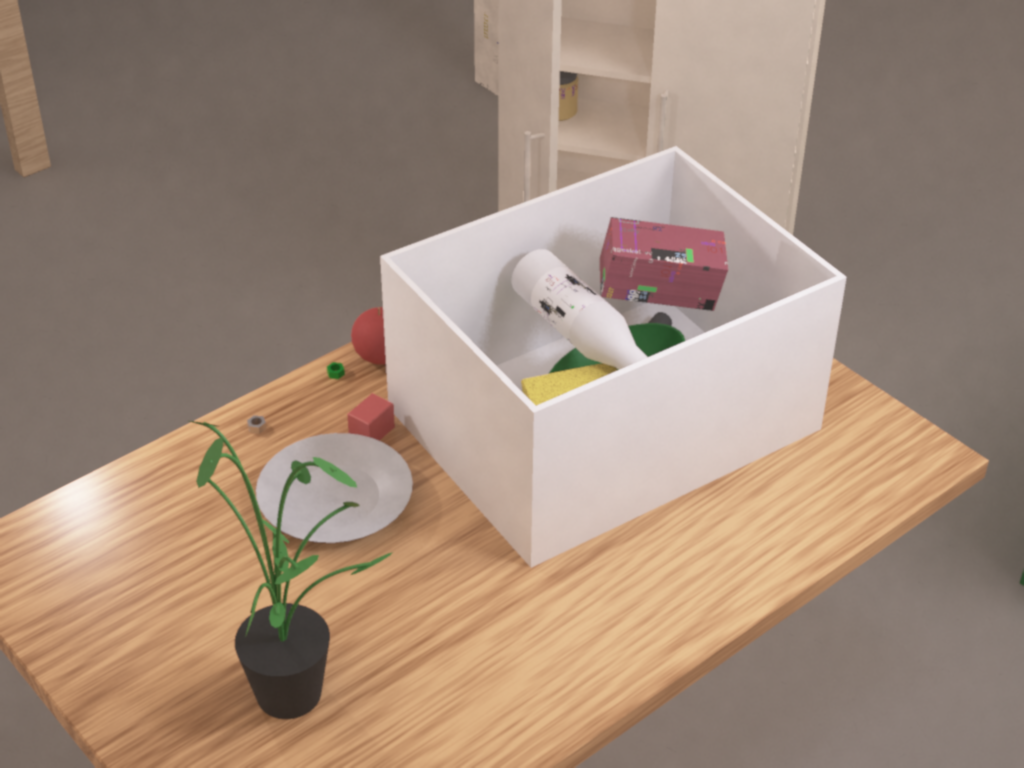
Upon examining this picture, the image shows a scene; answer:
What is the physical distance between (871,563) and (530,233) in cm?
118.4

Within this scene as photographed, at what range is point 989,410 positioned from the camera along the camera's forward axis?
10.411 ft

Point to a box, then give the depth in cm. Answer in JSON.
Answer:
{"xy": [663, 264], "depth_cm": 185.9}

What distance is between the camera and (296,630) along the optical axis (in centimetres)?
164.4

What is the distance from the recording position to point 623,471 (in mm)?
1813

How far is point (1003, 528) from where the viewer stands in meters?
2.945

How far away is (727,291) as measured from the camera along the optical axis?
203.4cm

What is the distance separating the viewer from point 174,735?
1651 millimetres

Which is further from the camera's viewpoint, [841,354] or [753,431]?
[841,354]

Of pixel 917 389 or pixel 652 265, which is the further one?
pixel 917 389

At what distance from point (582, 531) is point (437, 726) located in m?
0.285

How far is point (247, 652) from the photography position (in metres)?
1.623

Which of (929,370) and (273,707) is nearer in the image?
(273,707)

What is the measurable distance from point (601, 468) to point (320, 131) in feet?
7.361

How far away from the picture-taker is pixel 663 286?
6.179ft

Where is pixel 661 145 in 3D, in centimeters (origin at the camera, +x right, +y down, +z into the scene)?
(26.8, -42.7, 308.8)

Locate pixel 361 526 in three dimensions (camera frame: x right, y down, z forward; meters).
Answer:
(-0.161, 0.153, 1.847)

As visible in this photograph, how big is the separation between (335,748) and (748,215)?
2.470ft

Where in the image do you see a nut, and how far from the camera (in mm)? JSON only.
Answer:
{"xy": [335, 370], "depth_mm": 2056}
